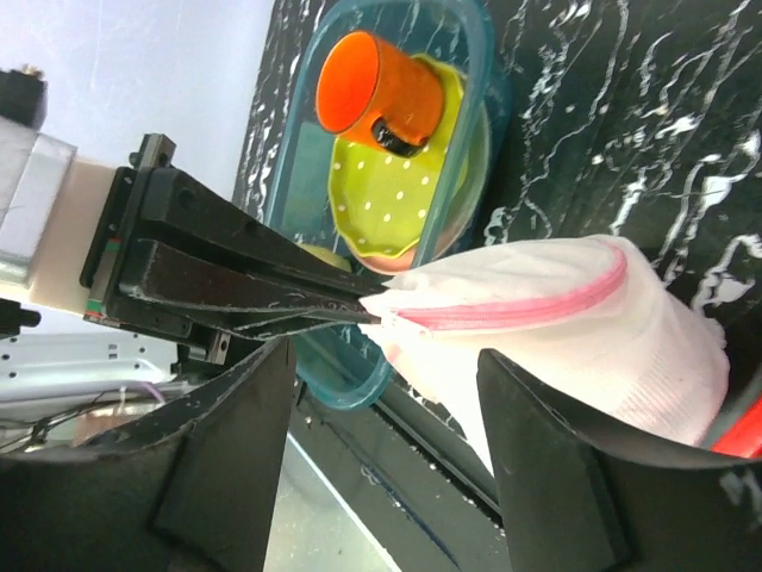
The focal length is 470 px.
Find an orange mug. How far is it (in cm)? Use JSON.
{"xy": [379, 98], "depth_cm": 37.0}
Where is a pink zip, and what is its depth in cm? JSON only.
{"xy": [525, 312], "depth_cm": 19.5}
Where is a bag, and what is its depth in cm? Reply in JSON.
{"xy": [580, 310], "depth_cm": 20.4}
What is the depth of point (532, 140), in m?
0.379
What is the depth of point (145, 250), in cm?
17.0
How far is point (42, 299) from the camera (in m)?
0.162
